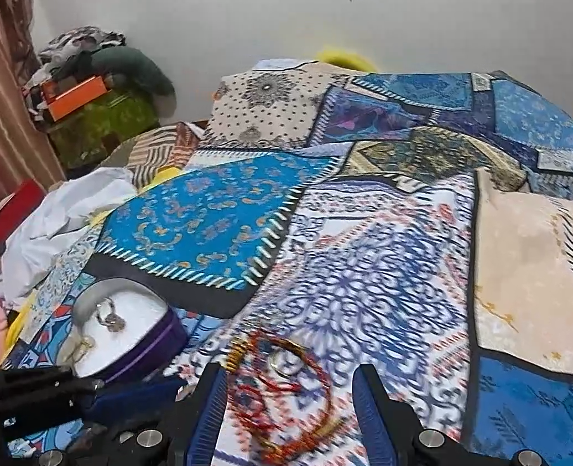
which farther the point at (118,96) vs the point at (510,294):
the point at (118,96)
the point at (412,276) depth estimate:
19 centimetres
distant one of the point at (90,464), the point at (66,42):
the point at (66,42)
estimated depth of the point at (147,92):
161 centimetres
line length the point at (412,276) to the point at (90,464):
18 centimetres
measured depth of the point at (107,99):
139 centimetres
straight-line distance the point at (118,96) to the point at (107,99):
7 centimetres
